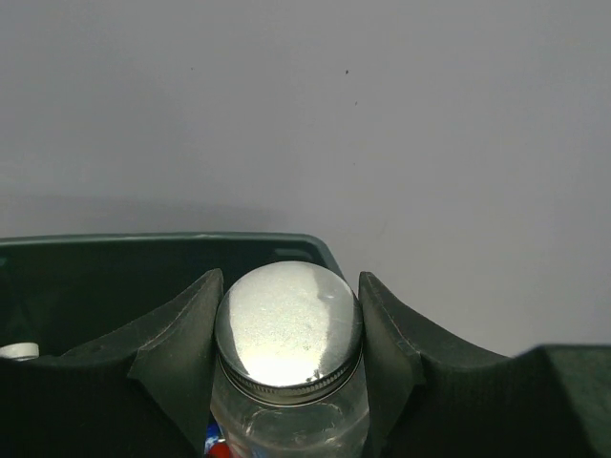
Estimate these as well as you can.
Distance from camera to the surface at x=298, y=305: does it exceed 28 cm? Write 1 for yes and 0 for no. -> 0
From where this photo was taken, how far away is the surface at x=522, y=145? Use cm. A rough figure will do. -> 41
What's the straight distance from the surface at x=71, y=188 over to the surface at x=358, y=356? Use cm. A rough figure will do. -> 34
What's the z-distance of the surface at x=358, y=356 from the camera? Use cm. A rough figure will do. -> 12
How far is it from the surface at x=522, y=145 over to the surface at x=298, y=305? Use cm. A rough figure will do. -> 39
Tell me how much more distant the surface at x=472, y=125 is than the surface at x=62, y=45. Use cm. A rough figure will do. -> 10
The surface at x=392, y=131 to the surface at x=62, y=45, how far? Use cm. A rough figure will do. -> 29
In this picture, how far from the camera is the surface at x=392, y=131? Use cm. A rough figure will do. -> 38
